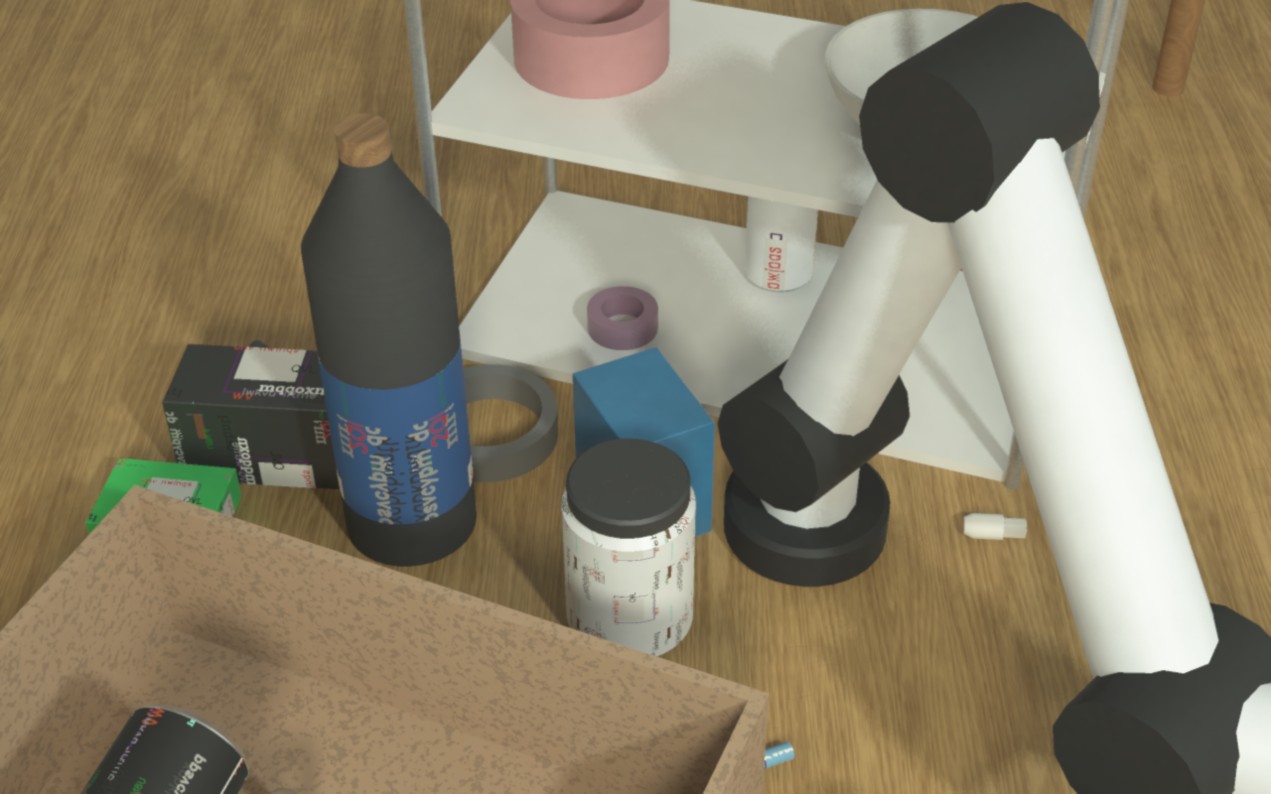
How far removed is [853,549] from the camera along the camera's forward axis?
44.11 inches

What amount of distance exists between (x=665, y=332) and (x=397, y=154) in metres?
0.343

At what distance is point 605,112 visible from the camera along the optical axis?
3.888ft

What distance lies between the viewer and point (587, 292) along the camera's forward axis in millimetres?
1356

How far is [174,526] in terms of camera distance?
1.036m

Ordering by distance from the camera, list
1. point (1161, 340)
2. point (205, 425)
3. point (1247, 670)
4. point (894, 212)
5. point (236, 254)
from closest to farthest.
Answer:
point (1247, 670) < point (894, 212) < point (205, 425) < point (1161, 340) < point (236, 254)

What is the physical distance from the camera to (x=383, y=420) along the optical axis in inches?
42.02

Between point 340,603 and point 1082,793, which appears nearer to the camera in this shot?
point 1082,793

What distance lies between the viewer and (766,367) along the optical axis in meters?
1.288

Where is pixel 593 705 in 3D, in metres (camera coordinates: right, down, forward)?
(-0.023, 0.172, 0.977)

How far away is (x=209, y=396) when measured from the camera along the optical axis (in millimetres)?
1170

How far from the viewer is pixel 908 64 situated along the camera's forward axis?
0.854 meters

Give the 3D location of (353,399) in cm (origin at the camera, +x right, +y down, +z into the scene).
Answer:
(-17.1, 0.2, 106.2)

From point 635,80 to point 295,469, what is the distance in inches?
13.91

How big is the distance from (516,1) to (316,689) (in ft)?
1.580

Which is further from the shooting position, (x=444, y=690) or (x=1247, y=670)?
(x=444, y=690)

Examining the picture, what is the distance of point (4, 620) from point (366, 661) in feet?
0.839
